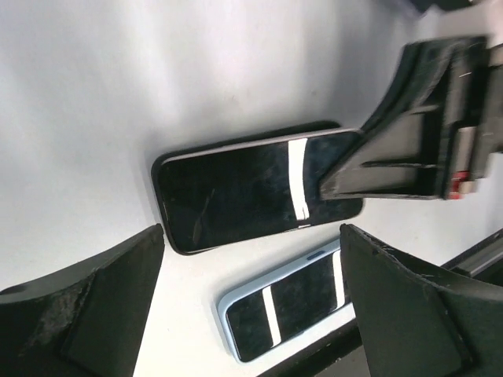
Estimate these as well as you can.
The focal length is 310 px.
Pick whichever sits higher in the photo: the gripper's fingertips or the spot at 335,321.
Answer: The gripper's fingertips are higher in the photo.
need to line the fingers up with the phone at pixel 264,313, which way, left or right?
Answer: The phone at pixel 264,313? right.
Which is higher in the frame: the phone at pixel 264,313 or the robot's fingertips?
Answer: The robot's fingertips are higher in the frame.
